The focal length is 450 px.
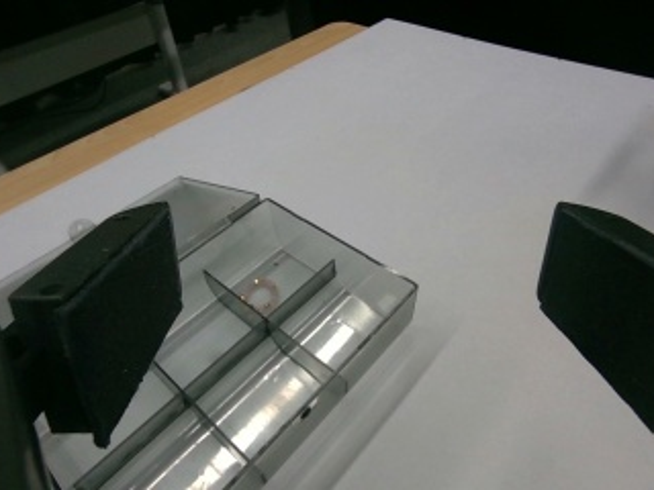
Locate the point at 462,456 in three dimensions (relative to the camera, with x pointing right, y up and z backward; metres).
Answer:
(0.069, -0.107, -0.223)

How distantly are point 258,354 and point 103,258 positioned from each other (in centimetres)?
19.9

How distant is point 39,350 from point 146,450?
0.192 m

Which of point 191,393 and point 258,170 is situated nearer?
point 191,393

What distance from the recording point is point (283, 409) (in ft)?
0.793

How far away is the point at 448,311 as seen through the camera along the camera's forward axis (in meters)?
0.285

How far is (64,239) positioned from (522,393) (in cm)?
34.5

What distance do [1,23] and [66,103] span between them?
55.9cm

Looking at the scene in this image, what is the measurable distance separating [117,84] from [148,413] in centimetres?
213.1

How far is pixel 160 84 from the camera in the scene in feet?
6.504

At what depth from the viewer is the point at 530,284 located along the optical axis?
29.6 cm

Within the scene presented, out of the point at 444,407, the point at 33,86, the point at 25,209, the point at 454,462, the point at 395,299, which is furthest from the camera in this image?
the point at 33,86

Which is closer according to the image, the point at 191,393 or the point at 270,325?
the point at 191,393

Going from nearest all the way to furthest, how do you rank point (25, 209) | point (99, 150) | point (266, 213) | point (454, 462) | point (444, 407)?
1. point (454, 462)
2. point (444, 407)
3. point (266, 213)
4. point (25, 209)
5. point (99, 150)

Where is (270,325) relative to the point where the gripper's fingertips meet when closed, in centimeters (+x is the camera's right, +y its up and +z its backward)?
(-4.3, -4.5, -14.6)

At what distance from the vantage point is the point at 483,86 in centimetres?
49.4

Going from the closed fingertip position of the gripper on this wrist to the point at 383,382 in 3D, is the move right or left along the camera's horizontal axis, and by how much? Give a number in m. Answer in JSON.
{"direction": "right", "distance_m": 0.022}

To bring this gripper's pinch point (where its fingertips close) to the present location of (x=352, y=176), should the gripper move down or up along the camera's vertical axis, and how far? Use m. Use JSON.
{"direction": "up", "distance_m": 0.062}

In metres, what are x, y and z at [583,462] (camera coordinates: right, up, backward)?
(0.127, -0.108, -0.217)

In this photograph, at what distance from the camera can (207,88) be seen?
56.3cm

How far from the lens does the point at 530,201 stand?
355mm

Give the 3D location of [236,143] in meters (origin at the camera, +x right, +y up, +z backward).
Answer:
(-0.089, 0.099, -0.436)

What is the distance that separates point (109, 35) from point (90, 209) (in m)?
1.460

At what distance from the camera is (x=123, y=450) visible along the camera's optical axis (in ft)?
0.703

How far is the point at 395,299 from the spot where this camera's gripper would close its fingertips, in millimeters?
157

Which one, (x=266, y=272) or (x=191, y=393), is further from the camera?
(x=266, y=272)

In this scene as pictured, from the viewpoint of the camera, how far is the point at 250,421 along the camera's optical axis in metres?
0.238
